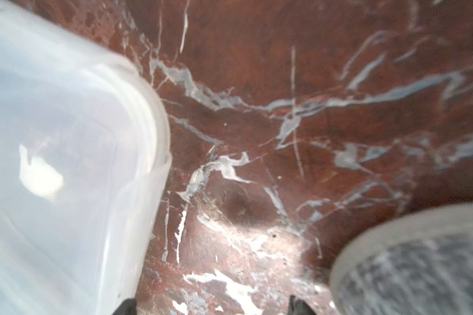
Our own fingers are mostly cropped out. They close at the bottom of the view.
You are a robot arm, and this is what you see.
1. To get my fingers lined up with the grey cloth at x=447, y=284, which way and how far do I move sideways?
6.6 centimeters right or so.
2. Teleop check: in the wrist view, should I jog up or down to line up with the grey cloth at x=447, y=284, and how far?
Estimate: 3.1 centimeters up.
